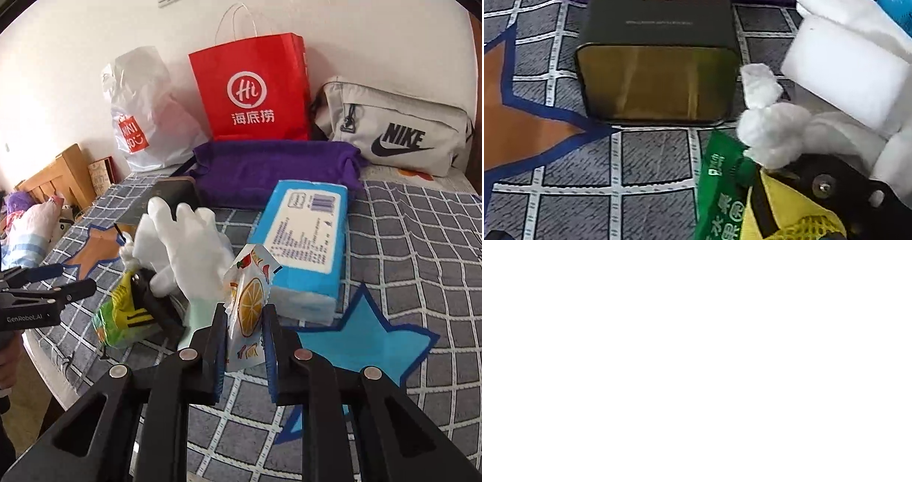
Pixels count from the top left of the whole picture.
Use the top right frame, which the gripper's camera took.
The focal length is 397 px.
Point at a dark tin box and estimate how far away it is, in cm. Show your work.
Pixel: (658, 36)
Endpoints: (582, 26), (736, 30)
Span in pixels = √((736 - 582)² + (30 - 26)²) = 154 px
True span ≈ 7.5 cm
Distance from the camera = focal length · true span / span in pixels = 397 · 7.5 / 154 = 19.3 cm
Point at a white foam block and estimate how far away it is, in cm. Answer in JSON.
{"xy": [852, 73], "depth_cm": 13.6}
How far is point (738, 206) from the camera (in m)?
0.188
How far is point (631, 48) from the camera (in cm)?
18.1
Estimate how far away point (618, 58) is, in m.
0.187
